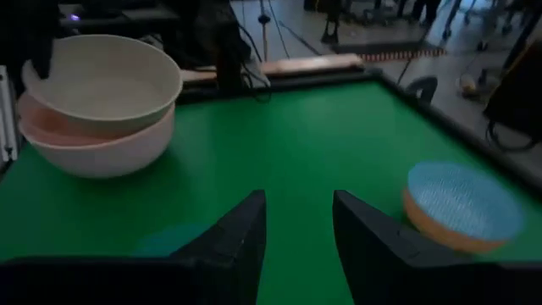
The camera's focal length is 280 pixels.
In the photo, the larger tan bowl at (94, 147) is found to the left of the gripper.
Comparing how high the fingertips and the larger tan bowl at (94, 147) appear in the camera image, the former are lower.
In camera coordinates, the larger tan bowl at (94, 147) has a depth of 12 inches.
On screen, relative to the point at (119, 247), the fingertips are higher.
